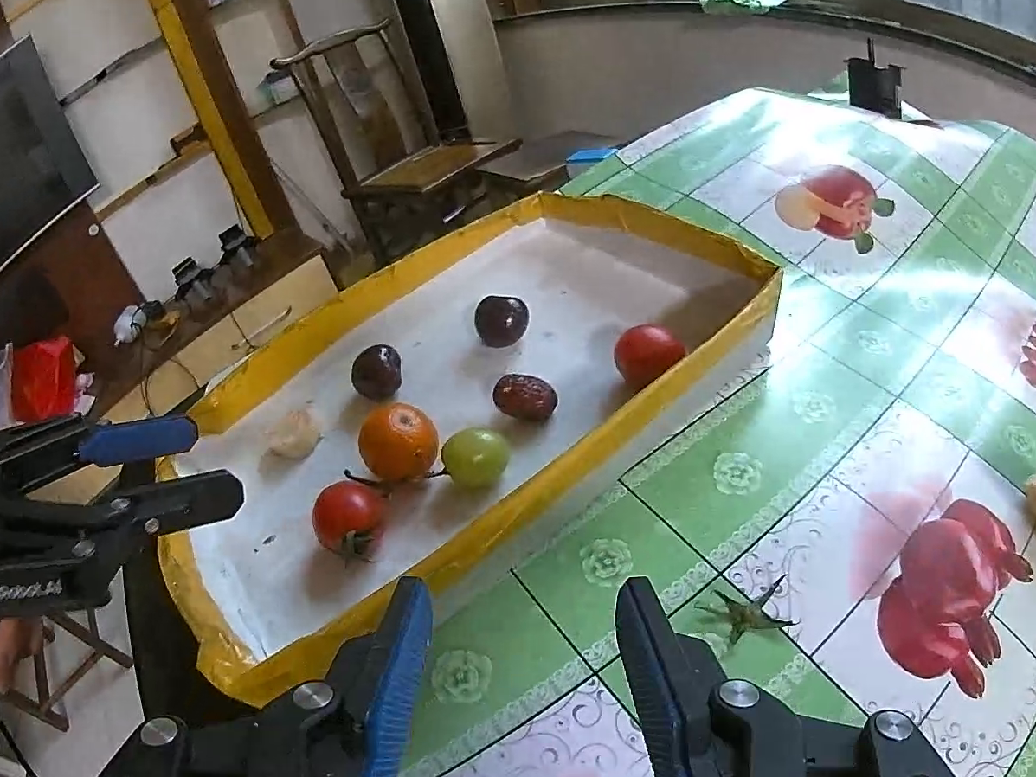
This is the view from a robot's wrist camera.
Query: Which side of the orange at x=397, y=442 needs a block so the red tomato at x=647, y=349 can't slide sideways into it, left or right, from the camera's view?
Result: Right
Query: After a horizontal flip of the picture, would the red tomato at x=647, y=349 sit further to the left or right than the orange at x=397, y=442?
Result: Left
